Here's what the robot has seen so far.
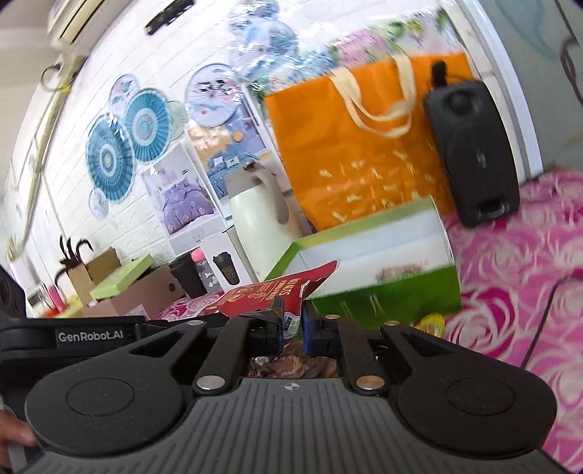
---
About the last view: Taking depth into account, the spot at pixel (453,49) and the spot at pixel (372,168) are 313 millimeters apart.
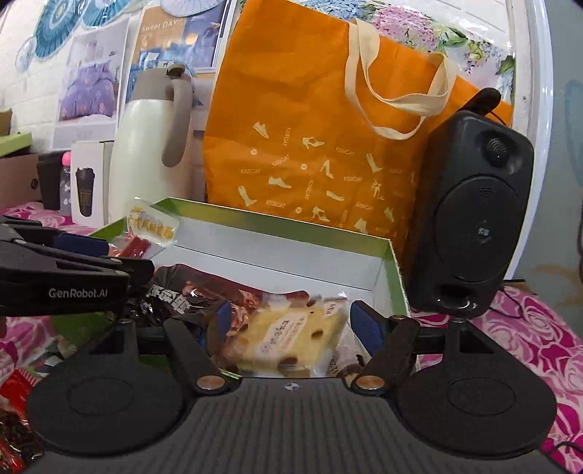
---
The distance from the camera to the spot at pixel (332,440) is 39 millimeters.
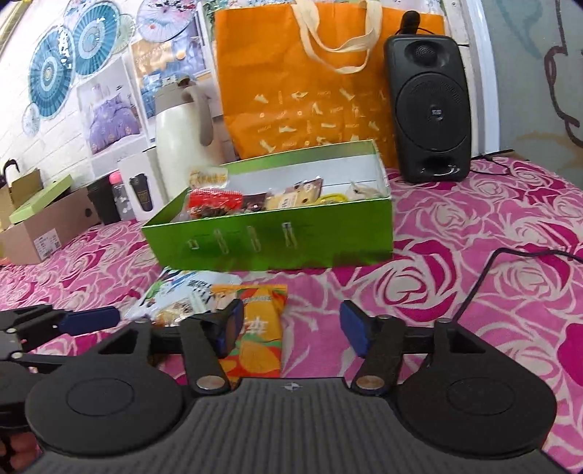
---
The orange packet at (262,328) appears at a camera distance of 184 millimeters.
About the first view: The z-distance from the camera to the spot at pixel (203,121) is 591 millimeters.
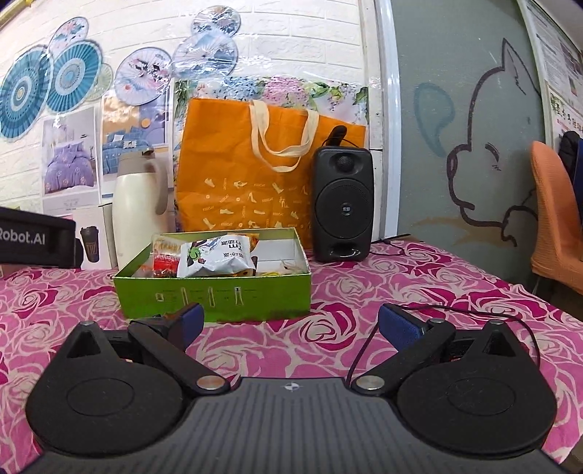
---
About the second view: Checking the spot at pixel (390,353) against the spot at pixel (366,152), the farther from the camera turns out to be the spot at pixel (366,152).
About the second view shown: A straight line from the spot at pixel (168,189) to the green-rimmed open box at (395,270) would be 283 millimeters long.
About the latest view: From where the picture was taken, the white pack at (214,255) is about 343 millimeters away.
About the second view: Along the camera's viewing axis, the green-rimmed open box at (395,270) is 221 millimeters out.
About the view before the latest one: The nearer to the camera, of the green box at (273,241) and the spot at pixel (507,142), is the green box at (273,241).
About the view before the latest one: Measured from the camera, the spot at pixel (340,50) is 314 millimeters away.
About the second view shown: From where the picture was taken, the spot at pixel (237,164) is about 311 millimeters away.
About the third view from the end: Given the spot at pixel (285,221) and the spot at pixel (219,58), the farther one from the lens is the spot at pixel (219,58).
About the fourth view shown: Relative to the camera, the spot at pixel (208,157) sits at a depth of 500 millimeters.
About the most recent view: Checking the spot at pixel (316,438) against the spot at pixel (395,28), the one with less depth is the spot at pixel (316,438).
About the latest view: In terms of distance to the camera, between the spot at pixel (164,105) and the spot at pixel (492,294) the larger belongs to the spot at pixel (164,105).
